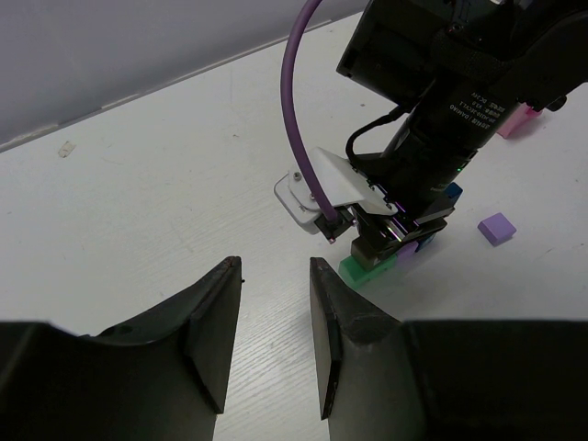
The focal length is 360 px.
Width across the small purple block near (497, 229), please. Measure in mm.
33 millimetres.
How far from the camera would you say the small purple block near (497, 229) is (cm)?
43.2 centimetres.
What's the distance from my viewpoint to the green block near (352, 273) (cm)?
39.8 centimetres.
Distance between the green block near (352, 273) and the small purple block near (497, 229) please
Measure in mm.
191 millimetres.
